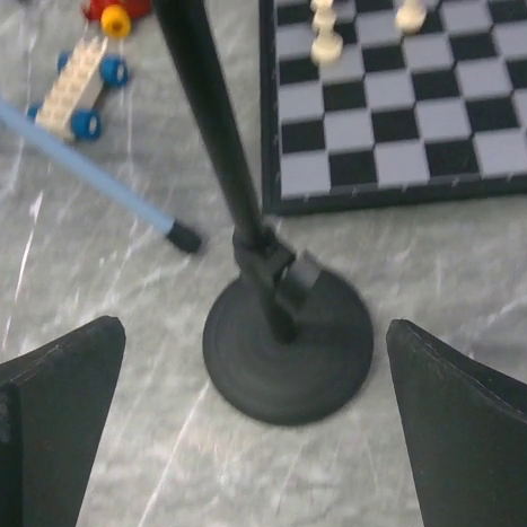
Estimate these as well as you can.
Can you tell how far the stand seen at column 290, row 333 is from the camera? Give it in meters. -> about 0.312 metres
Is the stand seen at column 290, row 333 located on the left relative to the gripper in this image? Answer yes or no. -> no
